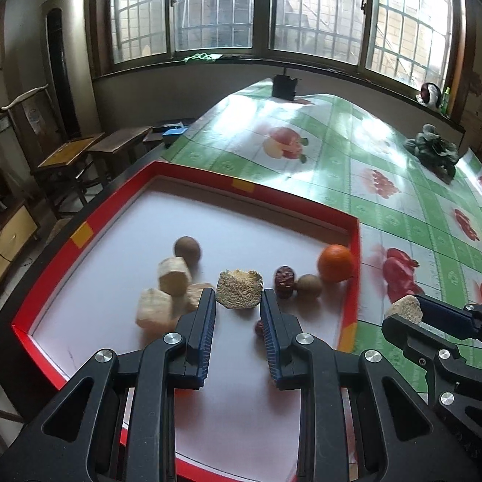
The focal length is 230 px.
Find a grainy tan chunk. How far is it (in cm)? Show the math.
Pixel: (240, 289)
Edge pixels: (216, 288), (262, 290)
Apparent span = √((262 - 216)² + (290 - 288)²) = 46 px
Real span ≈ 2.4 cm
Distance from the camera = focal length · real span / apparent span = 230 · 2.4 / 46 = 12.0 cm
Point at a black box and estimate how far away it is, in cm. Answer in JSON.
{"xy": [284, 87], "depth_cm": 44.0}
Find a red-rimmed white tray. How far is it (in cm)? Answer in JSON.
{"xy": [254, 187], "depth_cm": 24.9}
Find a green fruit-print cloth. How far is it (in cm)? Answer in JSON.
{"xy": [369, 178], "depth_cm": 33.5}
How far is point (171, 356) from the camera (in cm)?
7.3
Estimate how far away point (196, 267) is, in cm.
20.4
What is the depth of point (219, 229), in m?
0.23
